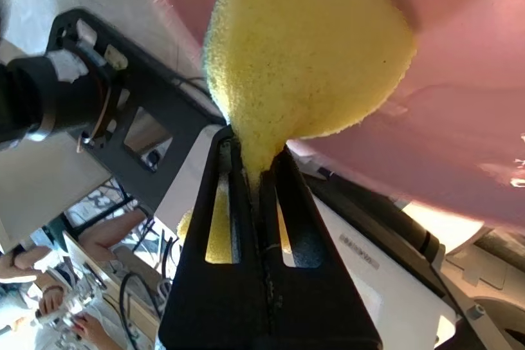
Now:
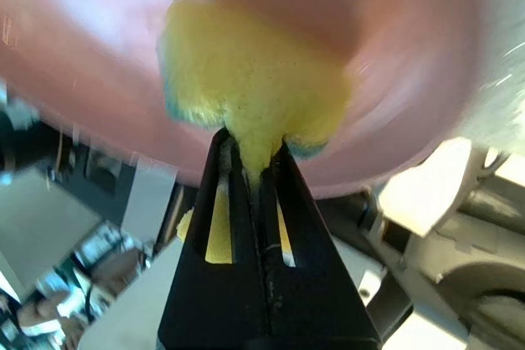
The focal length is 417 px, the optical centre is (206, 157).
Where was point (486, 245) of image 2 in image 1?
[493, 280]
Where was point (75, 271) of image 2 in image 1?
[63, 232]
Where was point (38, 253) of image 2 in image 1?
[30, 209]
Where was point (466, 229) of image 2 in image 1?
[475, 261]
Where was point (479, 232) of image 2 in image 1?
[487, 265]
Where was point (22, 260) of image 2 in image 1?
[13, 213]
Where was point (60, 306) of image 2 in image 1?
[38, 261]
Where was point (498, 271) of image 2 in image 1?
[503, 309]
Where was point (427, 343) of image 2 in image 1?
out of view
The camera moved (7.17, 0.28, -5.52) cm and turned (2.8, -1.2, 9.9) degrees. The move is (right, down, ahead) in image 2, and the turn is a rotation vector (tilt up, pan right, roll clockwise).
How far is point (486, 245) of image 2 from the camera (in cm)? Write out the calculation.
In image 1: (493, 280)
Lens distortion: small
Without the rotation = (493, 280) rotated by (-2.8, 1.2, -9.9) degrees = (529, 251)
Parallax in x = 529 - 486 = 43 px
Pixels from centre = 529 - 206 = 323 px
Depth = (focal length * move right - pixels from centre * move ahead) / parallax = (417 * 7.17 - 323 * (-5.52)) / 43 = (2989.89 - (-1782.96)) / 43 = 4772.85 / 43 = 111.0 cm
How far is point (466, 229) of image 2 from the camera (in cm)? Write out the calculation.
In image 1: (475, 261)
Lens distortion: small
Without the rotation = (475, 261) rotated by (-2.8, 1.2, -9.9) degrees = (507, 234)
Parallax in x = 507 - 466 = 41 px
Pixels from centre = 507 - 206 = 301 px
Depth = (focal length * move right - pixels from centre * move ahead) / parallax = (417 * 7.17 - 301 * (-5.52)) / 41 = (2989.89 - (-1661.52)) / 41 = 4651.41 / 41 = 113.4 cm
